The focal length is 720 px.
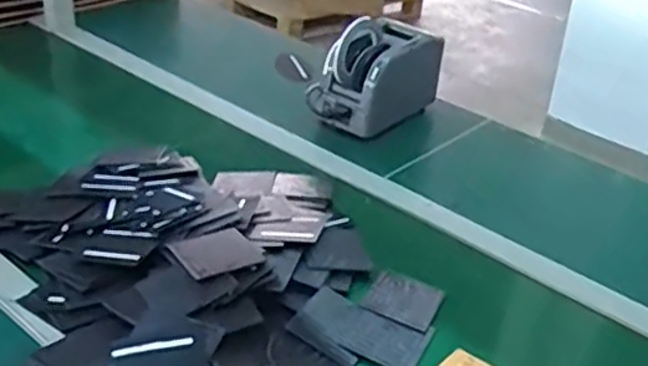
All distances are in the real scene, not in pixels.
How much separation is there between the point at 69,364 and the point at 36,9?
0.926 m

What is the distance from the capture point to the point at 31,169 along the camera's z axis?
1468 mm

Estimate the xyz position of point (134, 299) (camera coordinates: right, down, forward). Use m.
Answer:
(-0.184, 0.114, 0.750)

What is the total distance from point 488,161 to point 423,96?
15.6 centimetres

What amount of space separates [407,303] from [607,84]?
192.0 centimetres

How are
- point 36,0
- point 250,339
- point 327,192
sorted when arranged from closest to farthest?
point 250,339 → point 327,192 → point 36,0

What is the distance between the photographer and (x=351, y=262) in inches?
33.53

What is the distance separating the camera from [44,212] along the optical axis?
35.21 inches

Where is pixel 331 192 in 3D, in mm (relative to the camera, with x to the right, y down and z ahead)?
(12, 12, 993)

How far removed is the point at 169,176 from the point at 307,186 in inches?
7.10

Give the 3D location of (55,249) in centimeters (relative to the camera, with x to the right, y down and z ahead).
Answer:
(-29.0, 7.1, 83.3)

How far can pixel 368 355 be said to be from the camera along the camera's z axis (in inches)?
28.83

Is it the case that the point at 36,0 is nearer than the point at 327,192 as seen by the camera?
No

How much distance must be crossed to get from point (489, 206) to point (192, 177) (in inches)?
19.52

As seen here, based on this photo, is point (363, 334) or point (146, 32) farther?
point (146, 32)

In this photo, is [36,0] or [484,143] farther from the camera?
[36,0]

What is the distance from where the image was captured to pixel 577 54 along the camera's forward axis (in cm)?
247.8

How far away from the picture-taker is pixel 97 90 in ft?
4.590

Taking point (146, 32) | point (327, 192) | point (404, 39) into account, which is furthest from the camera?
point (146, 32)

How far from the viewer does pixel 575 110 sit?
2.513 metres

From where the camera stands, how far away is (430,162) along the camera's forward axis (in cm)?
112.8

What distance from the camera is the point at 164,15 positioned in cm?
163.9

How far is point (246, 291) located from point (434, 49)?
0.597 metres
